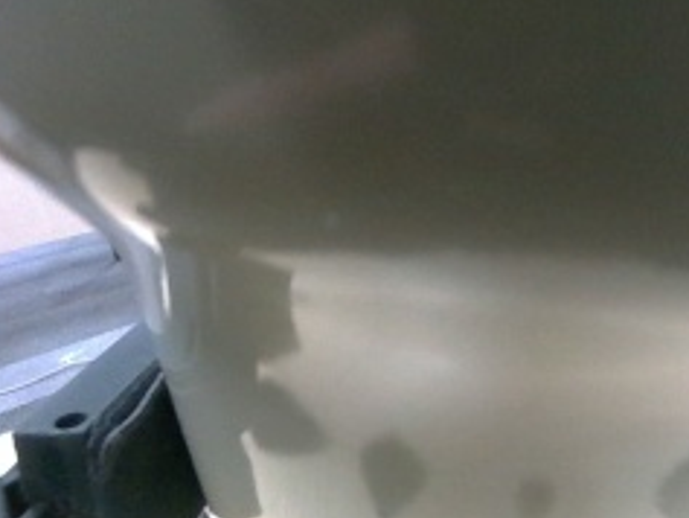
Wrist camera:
In camera coordinates, the spot at pixel <82, 283> has a depth of 7 feet.
The z-distance from the camera to the spot at pixel <30, 251> is 8 feet.
Along the camera's viewing axis, the spot at pixel <62, 327> is 6 feet out.
The distance between the lens and the spot at pixel <15, 341> is 6 feet.
Looking through the camera, the spot at pixel <97, 275> is about 7 feet away.
The image puts the spot at pixel <24, 318> at a depth of 6 feet.
